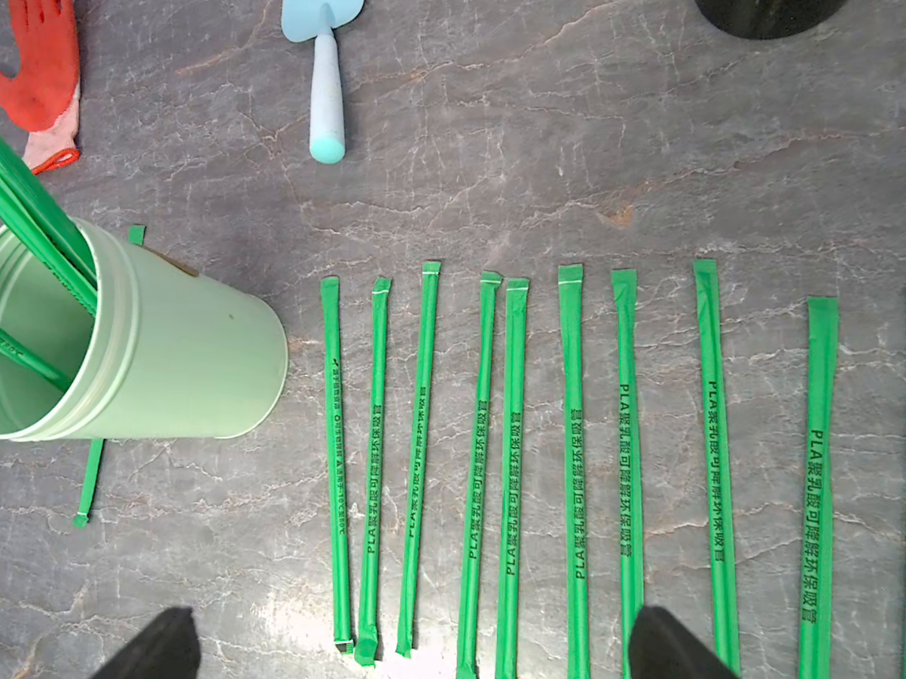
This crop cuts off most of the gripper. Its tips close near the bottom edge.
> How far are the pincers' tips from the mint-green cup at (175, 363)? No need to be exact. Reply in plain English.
Approximately 0.24 m.
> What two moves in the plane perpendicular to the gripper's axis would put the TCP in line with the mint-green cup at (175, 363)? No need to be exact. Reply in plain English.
Shift 0.13 m left and 0.04 m down.
